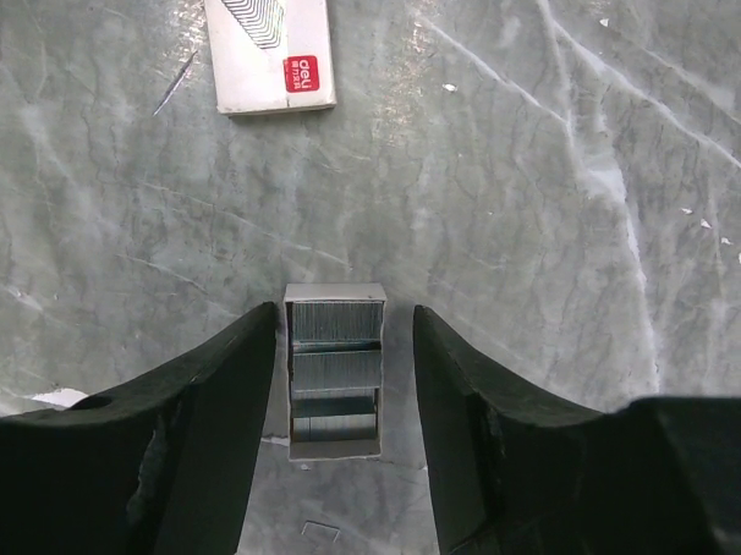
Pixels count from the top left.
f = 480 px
Q: lateral offset of the small labelled cardboard box at (267, 14) from the end effector's fingertips.
Left by 1.7 cm.
Q: lateral offset of the red logo from the end effector's fingertips.
Left by 0.9 cm.
How far forward of the tool tip is the red logo, along the tool axis?
3.1 cm.
After going 7 cm forward, am I still short of the small labelled cardboard box at (267, 14)?
No.
